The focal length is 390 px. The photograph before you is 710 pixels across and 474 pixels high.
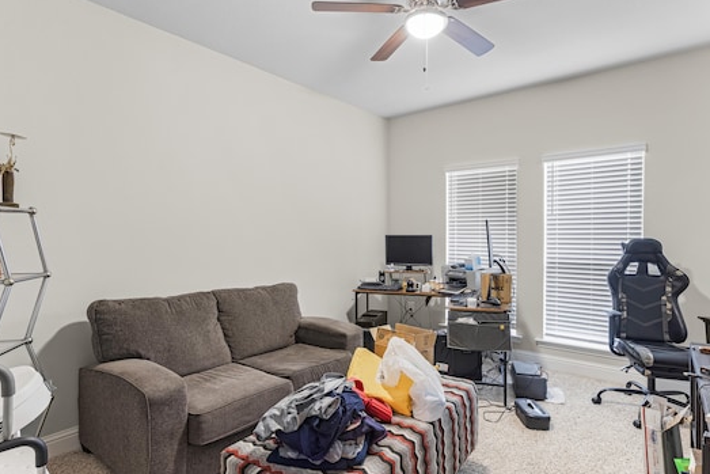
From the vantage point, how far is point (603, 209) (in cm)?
356

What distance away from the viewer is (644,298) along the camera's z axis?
299 cm

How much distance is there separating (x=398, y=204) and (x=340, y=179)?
941 millimetres

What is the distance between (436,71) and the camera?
11.6ft

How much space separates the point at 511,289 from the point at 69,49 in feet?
12.1

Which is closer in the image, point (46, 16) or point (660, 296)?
point (46, 16)

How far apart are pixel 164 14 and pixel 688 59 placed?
3.99m

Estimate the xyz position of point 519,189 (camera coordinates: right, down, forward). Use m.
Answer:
(1.70, -0.49, 4.00)

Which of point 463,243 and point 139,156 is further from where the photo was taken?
point 463,243

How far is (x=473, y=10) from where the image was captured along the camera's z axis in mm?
2565

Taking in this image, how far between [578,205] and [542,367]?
1.61 m

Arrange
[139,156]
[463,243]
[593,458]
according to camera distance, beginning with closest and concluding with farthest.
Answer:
[593,458] < [139,156] < [463,243]

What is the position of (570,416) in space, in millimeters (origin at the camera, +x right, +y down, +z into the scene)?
(1594, 1323, 2831)

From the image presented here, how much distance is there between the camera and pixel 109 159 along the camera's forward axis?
2.65 metres

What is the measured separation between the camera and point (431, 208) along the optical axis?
15.3 ft

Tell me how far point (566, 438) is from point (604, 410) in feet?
2.02

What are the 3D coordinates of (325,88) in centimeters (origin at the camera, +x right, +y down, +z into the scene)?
(-30, -150, 401)

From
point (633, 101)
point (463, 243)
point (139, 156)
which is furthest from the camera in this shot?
point (463, 243)

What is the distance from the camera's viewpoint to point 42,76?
7.81 ft

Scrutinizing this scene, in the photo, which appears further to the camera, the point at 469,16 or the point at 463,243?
the point at 463,243

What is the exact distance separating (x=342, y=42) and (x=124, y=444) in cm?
295

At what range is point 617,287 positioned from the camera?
9.97 feet

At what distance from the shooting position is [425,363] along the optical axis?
6.77 feet
